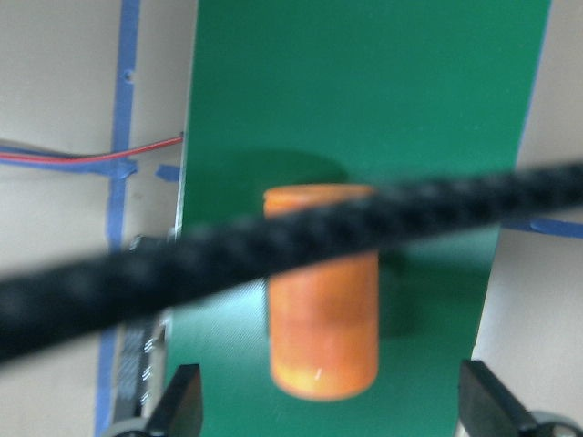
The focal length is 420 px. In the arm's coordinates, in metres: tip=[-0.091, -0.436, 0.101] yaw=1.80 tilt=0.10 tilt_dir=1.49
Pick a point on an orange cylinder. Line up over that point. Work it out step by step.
Orange cylinder: pixel (324, 302)
Spot straight below the gripper: (322, 359)
Error right in the picture: about 0.000 m
Error up in the picture: about 0.024 m
Picture right, in the arm's axes = (cos(yaw), sin(yaw)) = (cos(1.80), sin(1.80)) = (-0.227, 0.974)
Picture up, in the arm's axes = (-sin(yaw), cos(yaw)) = (-0.974, -0.227)
Move = error right * picture right + error up * picture up = 0.000 * (-0.227, 0.974) + 0.024 * (-0.974, -0.227) = (-0.023, -0.005) m
Target = tip + move = (-0.091, -0.436) + (-0.023, -0.005) = (-0.114, -0.441) m
Length of the move = sqrt((-0.023)^2 + (-0.005)^2) = 0.024 m
Lined up to begin with (within 0.02 m)? 0.024 >= 0.02, so no
